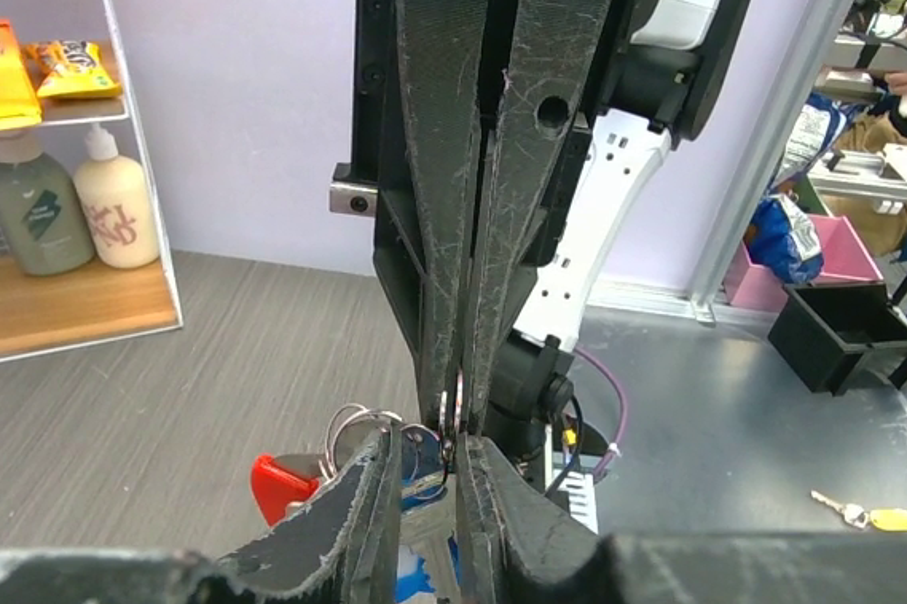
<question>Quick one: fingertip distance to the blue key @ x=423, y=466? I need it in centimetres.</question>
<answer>It measures 0.5 cm.</answer>
